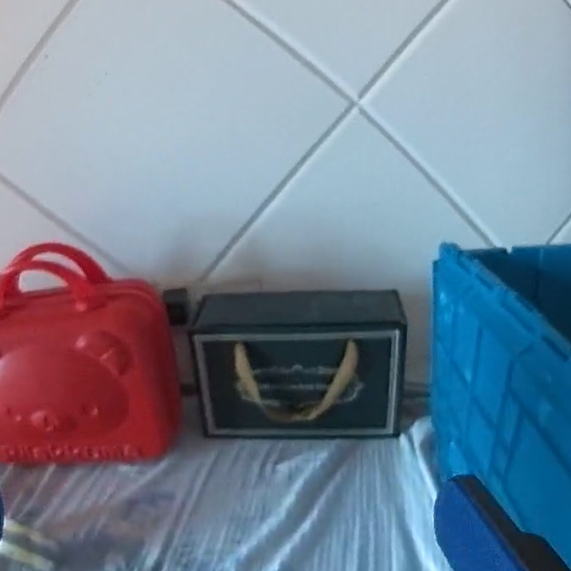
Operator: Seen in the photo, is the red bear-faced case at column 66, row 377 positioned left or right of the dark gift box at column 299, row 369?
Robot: Left
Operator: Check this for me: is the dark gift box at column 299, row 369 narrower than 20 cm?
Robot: No
